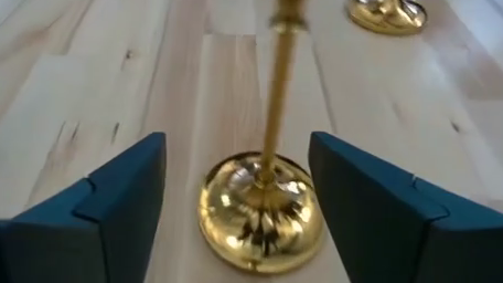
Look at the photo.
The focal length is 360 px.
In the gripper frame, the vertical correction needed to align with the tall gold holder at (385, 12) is 0.012 metres up.
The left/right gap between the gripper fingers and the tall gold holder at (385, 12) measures 0.145 metres to the right.
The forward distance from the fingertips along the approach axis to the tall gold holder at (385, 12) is 0.218 metres.
